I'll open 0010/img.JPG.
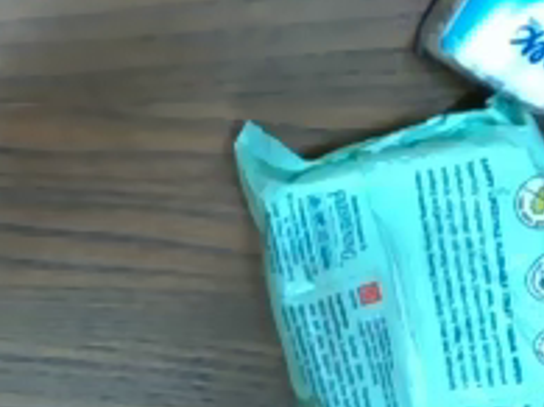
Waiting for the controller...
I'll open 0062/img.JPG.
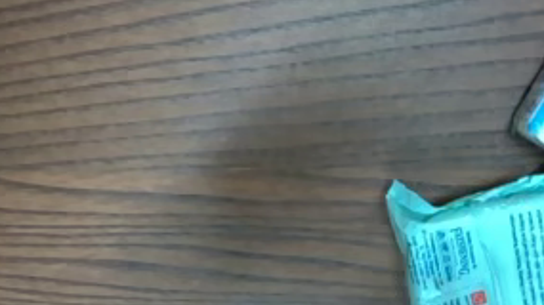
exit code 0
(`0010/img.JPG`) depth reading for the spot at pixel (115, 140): 9.9 in
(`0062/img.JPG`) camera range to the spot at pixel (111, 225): 10.3 in
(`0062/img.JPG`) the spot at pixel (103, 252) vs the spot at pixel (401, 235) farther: The spot at pixel (103, 252)
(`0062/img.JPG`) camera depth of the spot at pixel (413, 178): 9.8 in
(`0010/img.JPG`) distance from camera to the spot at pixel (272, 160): 9.3 in
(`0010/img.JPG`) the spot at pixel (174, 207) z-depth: 10.1 in
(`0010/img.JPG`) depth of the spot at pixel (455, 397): 10.0 in
